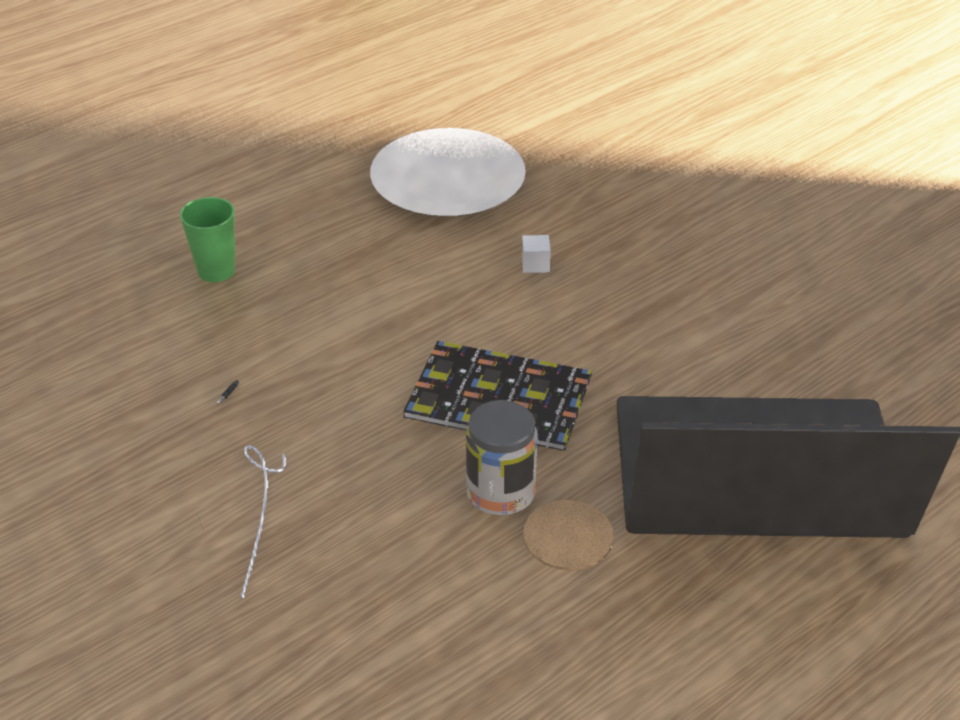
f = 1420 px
In this image, the depth of the coaster located at (568, 535) is roughly 1.56 m.
Measured from the camera, pixel (82, 712) is 1.40 m away.
Checking pixel (802, 420) against the plate located at (447, 171), the one with less depth is pixel (802, 420).
Along the camera's viewing axis, pixel (318, 27) is 2.43 m out.
The vector from the coaster located at (568, 535) to the jar located at (501, 457) has a length of 0.12 m.
